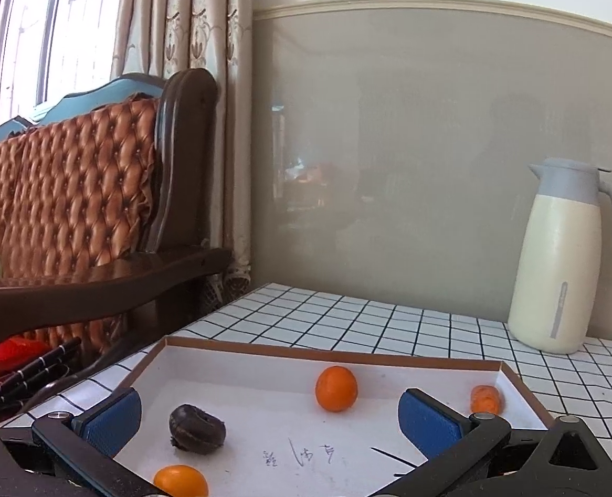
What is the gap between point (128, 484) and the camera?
0.058m

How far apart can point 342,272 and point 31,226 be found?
2.180 ft

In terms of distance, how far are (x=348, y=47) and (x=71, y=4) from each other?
1.207 meters

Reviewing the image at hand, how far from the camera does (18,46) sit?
1.342 metres

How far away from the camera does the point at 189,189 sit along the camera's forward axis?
0.663m

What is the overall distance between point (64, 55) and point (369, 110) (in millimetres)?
1173

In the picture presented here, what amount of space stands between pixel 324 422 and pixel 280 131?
1.857 feet

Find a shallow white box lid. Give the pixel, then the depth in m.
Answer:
(429, 361), 0.341 m

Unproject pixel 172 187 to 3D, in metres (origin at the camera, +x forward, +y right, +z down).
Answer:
(0.619, -0.217, -0.104)

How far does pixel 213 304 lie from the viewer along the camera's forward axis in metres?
0.737

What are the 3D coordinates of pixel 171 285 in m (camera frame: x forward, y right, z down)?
(0.550, -0.197, 0.052)

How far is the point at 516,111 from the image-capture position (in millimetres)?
573

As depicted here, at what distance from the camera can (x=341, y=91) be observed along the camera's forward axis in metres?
0.678

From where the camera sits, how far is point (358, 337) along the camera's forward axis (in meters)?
0.505

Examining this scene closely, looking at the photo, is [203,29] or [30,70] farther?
[30,70]

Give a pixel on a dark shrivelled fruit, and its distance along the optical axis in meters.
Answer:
[197,429], 0.244 meters

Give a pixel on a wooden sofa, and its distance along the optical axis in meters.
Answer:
(61, 229), 0.655 meters

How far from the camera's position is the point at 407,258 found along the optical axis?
67.3 centimetres

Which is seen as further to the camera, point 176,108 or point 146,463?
point 176,108

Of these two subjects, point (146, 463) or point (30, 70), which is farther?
point (30, 70)

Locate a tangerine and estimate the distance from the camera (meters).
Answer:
(336, 387), 0.314 meters
